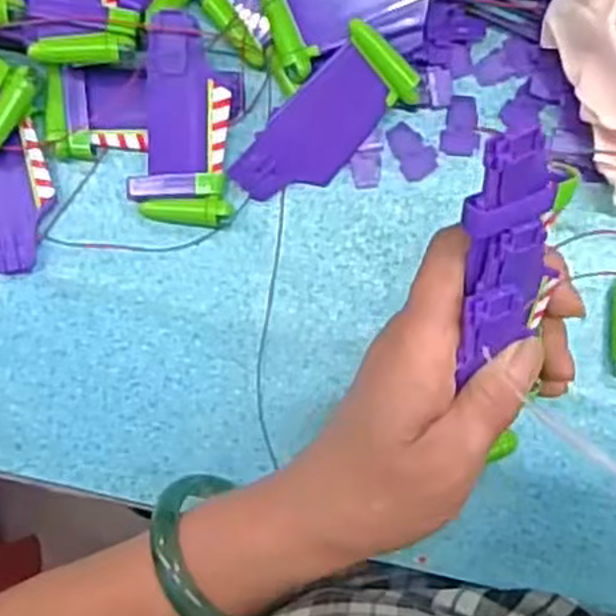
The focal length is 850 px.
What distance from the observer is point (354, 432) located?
28.8 centimetres

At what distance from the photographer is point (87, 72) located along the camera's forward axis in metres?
0.400

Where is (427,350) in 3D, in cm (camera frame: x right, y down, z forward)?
(4.0, 1.4, 28.2)

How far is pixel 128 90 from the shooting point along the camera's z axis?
0.399 meters

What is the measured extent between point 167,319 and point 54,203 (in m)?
0.076

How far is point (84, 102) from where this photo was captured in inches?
15.76

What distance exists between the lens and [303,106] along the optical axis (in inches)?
15.28

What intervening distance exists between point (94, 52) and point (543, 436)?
10.36 inches

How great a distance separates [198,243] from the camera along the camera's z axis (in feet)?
1.327

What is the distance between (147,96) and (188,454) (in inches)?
6.54

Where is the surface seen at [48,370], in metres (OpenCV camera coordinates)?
(-0.124, 0.031, 0.411)

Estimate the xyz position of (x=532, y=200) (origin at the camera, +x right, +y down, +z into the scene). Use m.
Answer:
(0.071, -0.033, 0.270)

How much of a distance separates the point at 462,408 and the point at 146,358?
17.8 cm

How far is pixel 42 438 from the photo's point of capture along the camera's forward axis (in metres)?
0.411

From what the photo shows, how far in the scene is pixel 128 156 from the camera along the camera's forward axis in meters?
0.409

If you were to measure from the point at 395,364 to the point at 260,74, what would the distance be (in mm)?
174

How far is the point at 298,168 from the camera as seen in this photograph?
395mm

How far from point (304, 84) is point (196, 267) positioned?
9.7 cm
